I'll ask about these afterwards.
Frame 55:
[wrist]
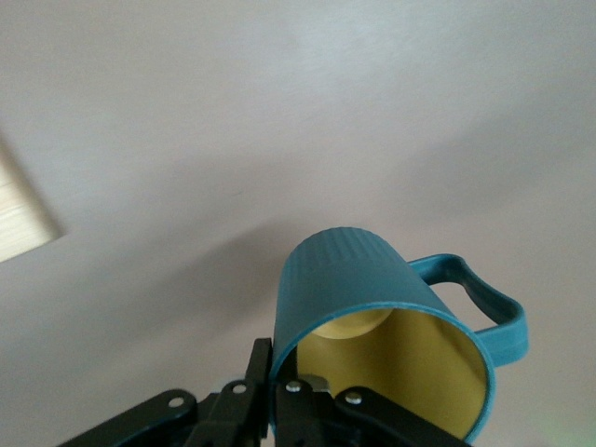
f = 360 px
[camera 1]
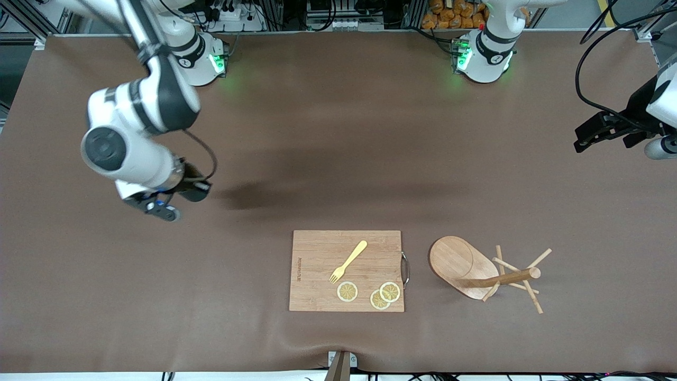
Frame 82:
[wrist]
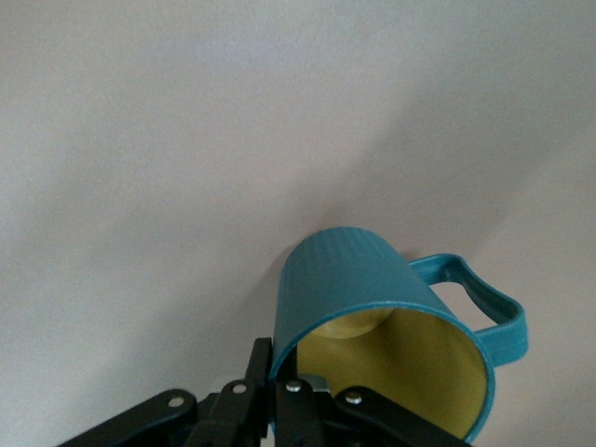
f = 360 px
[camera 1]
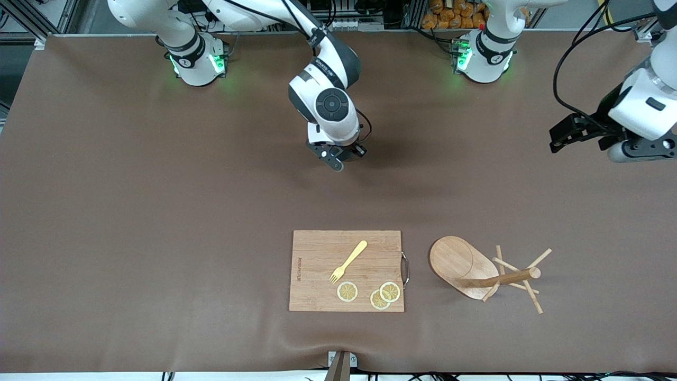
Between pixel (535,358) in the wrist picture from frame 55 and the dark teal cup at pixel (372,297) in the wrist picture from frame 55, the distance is 464 mm.
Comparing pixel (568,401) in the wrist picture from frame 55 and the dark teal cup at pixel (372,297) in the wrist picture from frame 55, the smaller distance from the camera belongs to the dark teal cup at pixel (372,297) in the wrist picture from frame 55.
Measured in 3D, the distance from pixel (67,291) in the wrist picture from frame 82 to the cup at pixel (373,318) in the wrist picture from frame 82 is 210 mm.
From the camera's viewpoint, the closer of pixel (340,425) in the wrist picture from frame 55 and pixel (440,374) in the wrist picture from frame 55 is pixel (340,425) in the wrist picture from frame 55.
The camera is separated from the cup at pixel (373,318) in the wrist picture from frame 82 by 230 mm.
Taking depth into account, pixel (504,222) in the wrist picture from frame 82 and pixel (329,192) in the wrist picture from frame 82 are 126 mm apart.
